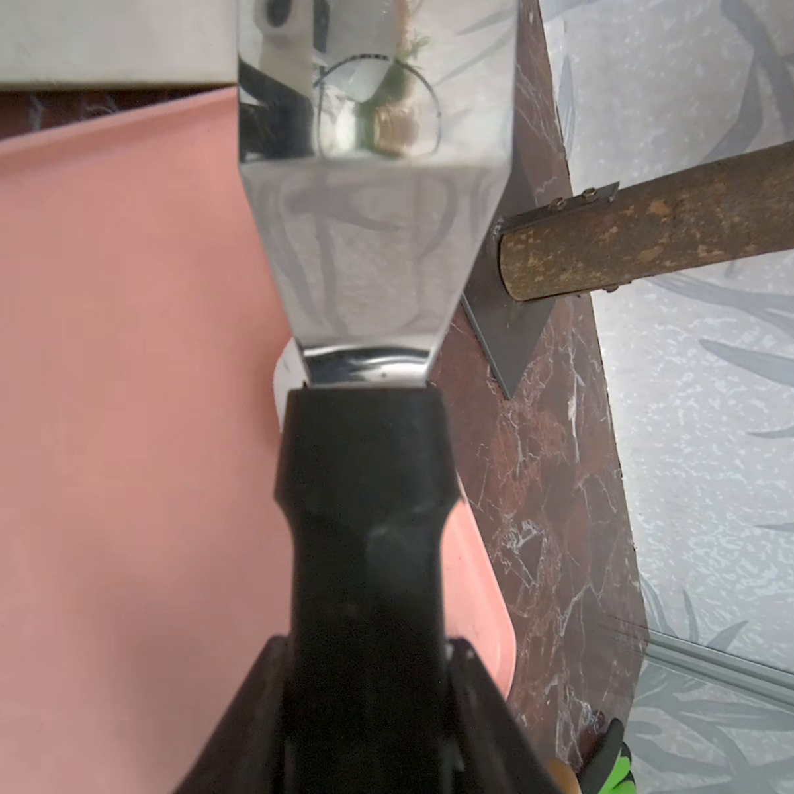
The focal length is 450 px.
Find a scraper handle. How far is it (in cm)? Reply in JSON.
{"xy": [364, 491], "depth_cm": 7.5}
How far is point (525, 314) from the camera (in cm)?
36.2
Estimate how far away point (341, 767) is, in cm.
6.8
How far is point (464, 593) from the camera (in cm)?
30.4
